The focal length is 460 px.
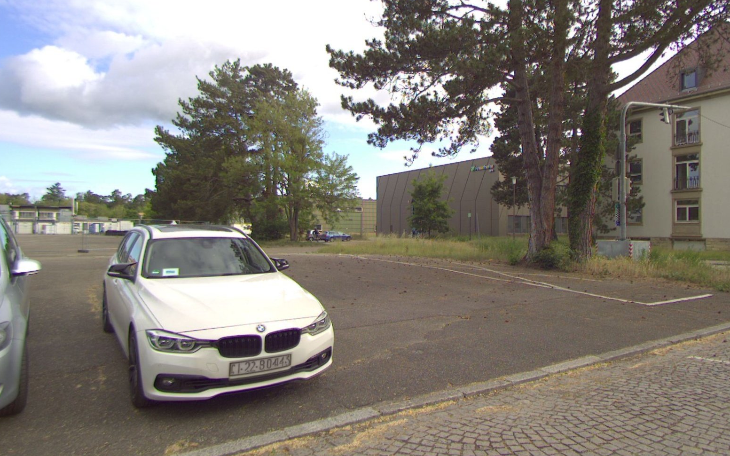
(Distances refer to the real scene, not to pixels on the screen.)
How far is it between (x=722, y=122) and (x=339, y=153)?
3060 centimetres

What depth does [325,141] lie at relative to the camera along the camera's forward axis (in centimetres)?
4826

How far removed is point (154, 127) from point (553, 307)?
4545 cm

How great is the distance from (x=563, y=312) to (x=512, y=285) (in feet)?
10.1

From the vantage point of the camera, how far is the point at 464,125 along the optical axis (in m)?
13.6

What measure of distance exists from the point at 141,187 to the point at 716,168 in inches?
2842

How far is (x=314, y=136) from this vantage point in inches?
1935

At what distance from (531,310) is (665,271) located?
7021 mm

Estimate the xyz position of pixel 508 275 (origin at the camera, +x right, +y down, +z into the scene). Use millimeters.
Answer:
(4101, 1312, 13208)

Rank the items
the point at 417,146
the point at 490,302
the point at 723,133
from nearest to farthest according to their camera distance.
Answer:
the point at 490,302, the point at 417,146, the point at 723,133

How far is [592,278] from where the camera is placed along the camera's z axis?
1268 centimetres

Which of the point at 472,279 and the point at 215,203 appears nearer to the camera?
the point at 472,279

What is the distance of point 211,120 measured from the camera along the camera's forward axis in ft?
151

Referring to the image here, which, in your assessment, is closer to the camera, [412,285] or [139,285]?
[139,285]

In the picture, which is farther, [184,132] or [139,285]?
[184,132]

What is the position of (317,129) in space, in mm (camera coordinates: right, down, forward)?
(-4395, -8726, 42863)

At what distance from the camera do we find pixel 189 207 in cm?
4369

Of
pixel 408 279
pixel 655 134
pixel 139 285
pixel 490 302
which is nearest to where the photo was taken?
pixel 139 285

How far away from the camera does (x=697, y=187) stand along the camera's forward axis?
36366 mm

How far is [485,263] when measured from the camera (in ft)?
53.7

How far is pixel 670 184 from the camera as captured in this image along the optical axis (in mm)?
38128

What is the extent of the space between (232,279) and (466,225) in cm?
5617

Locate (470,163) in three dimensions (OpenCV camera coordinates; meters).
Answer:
(13.38, -7.79, 58.17)
